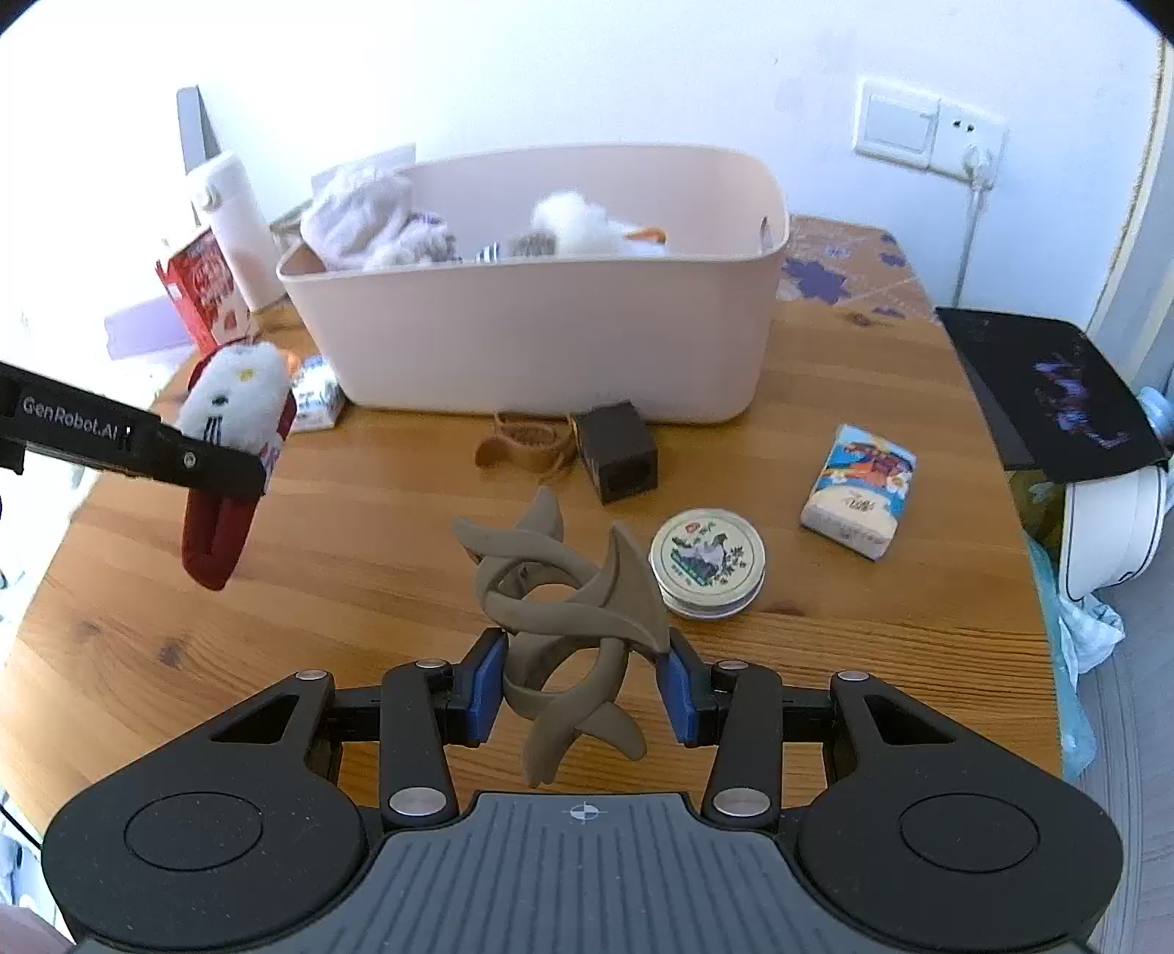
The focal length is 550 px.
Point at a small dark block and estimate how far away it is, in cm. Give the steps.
Position in the image: (617, 448)
Edges: (603, 406), (632, 495)
Size in the image = sqrt((632 - 603)^2 + (495 - 406)^2) = 94 px
Actual size ≈ 4.9 cm
Distance from the camera = focal length * actual size / size in the image = 550 * 4.9 / 94 = 28.7 cm
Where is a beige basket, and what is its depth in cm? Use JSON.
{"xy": [536, 336], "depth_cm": 26.0}
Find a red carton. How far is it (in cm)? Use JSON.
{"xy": [197, 279], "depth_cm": 36.2}
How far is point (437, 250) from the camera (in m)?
0.293
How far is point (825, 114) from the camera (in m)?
0.398
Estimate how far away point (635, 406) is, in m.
0.295
